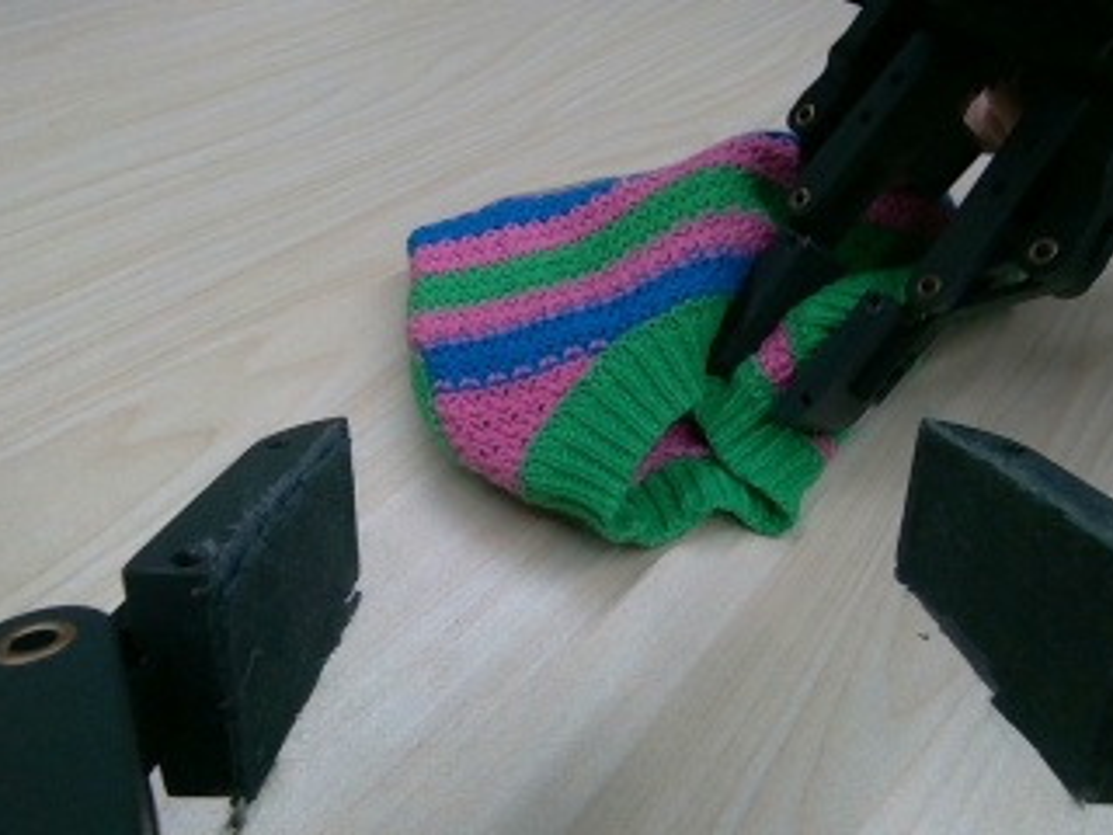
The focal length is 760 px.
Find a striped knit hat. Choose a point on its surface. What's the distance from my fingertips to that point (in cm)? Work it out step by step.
Where the fingertips would meet: pixel (628, 468), depth ≈ 11.4 cm
Striped knit hat: pixel (610, 328), depth ≈ 18.5 cm
Forward = object depth - fingertip depth = 18.5 - 11.4 = 7.1 cm
Right of the fingertips ≈ 0.2 cm
Down from the fingertips ≈ -2.9 cm
Straight-line distance = √(forward² + right² + down²) = √(7.1² + 0.2² + (-2.9)²) = 7.7 cm
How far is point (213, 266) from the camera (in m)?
0.242
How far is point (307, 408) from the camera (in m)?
0.205
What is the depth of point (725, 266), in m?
0.189
